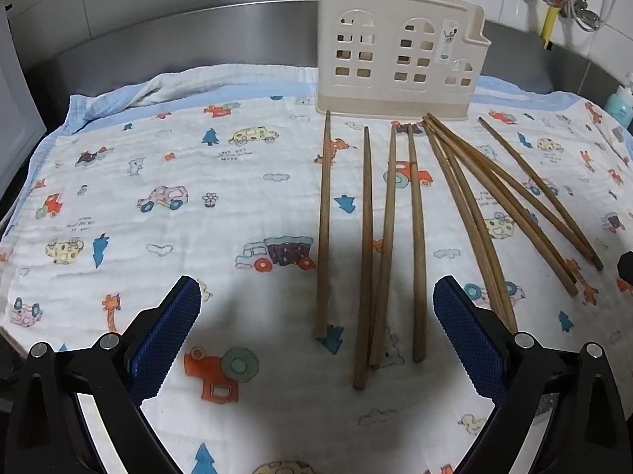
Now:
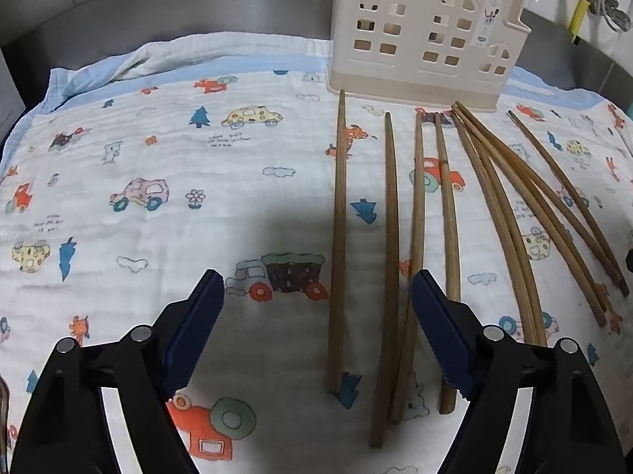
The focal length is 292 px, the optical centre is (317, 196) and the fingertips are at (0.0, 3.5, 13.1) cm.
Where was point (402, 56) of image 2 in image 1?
[376, 78]
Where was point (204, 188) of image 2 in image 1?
[216, 191]
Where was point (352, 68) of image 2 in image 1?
[336, 91]
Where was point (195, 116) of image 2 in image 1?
[206, 136]
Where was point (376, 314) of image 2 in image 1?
[354, 280]
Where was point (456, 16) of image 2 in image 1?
[419, 39]
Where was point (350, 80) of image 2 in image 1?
[335, 101]
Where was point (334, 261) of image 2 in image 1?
[320, 242]
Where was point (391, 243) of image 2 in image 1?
[366, 227]
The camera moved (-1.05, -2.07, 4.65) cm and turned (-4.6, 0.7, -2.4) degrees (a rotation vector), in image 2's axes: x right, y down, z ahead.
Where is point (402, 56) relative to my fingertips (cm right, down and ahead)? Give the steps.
In image 1: (376, 78)
Lens distortion: too large to triangulate
Depth by eye: about 22.7 cm
Right of the camera: about 7.5 cm
Down from the camera: about -12.3 cm
Offset = (right, down, depth) - fingertips = (7.5, -12.3, 22.7) - (0.0, 3.5, 13.1) = (7.5, -15.8, 9.6) cm
Between the fingers? no
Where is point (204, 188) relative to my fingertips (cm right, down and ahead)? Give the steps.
In image 1: (216, 191)
Lens distortion: small
Corrected for the turn = (216, 191) rotated by (4.6, -0.7, 2.4) degrees = (212, 163)
Parallax in y = 163 - 188 = -25 px
Pixels from centre = 163 - 196 = -33 px
Depth = (focal length * move down - pixels from centre * move ahead) / parallax = (292 * (-2.07) - (-33) * 4.65) / (-25) = (-604.44 - (-153.45)) / (-25) = -450.99 / (-25) = 18.0 cm
Right of the camera: about -7.4 cm
Down from the camera: about -0.6 cm
Offset = (right, down, depth) - fingertips = (-7.4, -0.6, 18.0) - (0.0, 3.5, 13.1) = (-7.4, -4.1, 4.9) cm
Between the fingers? no
